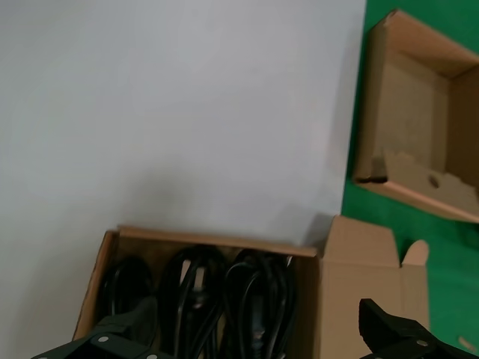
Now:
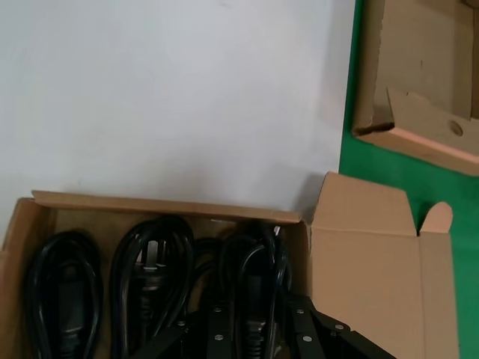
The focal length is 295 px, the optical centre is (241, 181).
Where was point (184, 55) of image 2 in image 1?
[223, 111]
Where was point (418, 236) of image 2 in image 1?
[400, 268]
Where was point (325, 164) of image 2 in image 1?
[330, 206]
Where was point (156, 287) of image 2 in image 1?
[200, 305]
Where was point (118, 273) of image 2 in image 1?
[171, 292]
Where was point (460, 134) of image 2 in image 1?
[437, 186]
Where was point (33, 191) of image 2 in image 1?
[118, 226]
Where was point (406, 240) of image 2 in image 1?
[390, 271]
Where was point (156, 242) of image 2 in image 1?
[202, 269]
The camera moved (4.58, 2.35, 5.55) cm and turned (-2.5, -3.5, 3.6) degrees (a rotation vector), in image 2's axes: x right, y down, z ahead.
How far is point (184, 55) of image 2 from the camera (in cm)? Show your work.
Match in image 1: (223, 111)
Lens distortion: small
Corrected for the turn = (223, 111) rotated by (2.5, 3.5, -3.6) degrees = (236, 98)
Shift in x = 236 - 184 = 52 px
Pixels from centre = 236 - 241 = -5 px
Depth = (focal length * move right - pixels from centre * move ahead) / shift = (295 * 4.58 - (-5) * 5.55) / 52 = (1351.1 - (-27.75)) / 52 = 1378.85 / 52 = 26.5 cm
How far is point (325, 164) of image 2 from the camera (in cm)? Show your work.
Match in image 1: (330, 206)
Lens distortion: small
Corrected for the turn = (330, 206) rotated by (2.5, 3.5, -3.6) degrees = (351, 187)
Shift in x = 351 - 325 = 26 px
Pixels from centre = 351 - 241 = 110 px
Depth = (focal length * move right - pixels from centre * move ahead) / shift = (295 * 4.58 - 110 * 5.55) / 26 = (1351.1 - 610.5) / 26 = 740.6 / 26 = 28.5 cm
